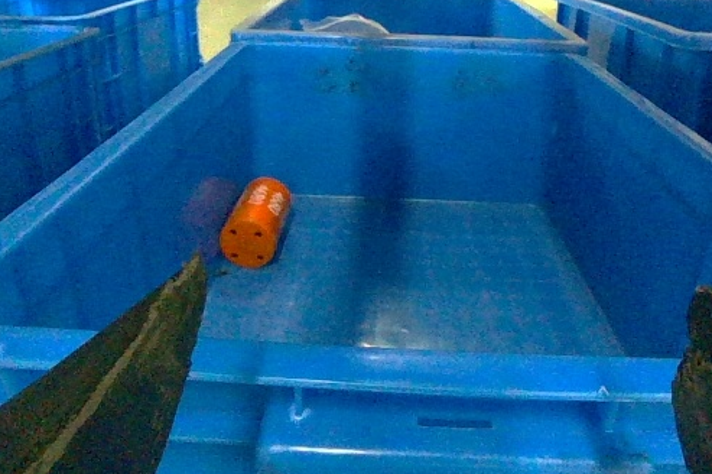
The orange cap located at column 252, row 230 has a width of 4 cm.
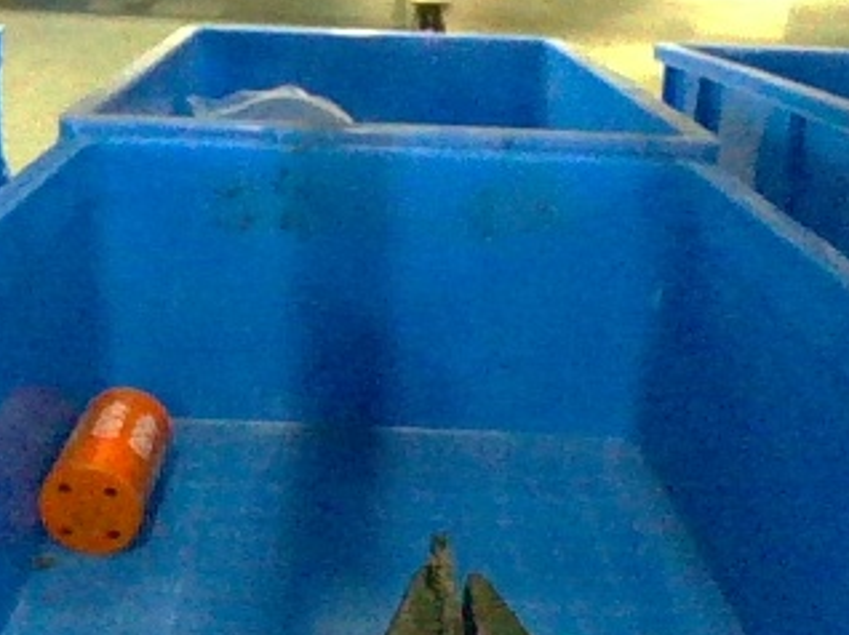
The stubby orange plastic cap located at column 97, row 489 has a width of 4 cm.
